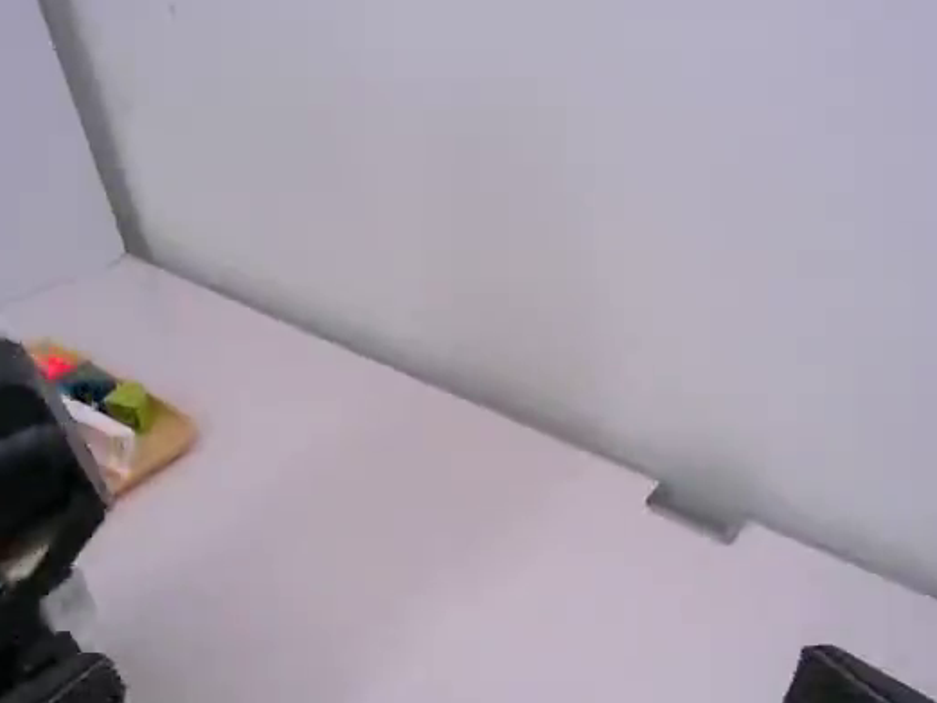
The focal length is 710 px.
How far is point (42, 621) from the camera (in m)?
0.310
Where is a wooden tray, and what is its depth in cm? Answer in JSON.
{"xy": [169, 439], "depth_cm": 58.0}
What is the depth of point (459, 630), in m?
0.430
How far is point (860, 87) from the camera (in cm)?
35.1
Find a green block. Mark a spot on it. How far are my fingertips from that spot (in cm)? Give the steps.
Where the fingertips would meet: pixel (458, 689), depth ≈ 9.5 cm
Green block: pixel (130, 403), depth ≈ 57.6 cm
Forward = object depth - fingertip depth = 57.6 - 9.5 = 48.1 cm
Right of the fingertips ≈ -26.6 cm
Down from the fingertips ≈ -5.7 cm
Straight-line distance = √(forward² + right² + down²) = √(48.1² + (-26.6)² + (-5.7)²) = 55.3 cm
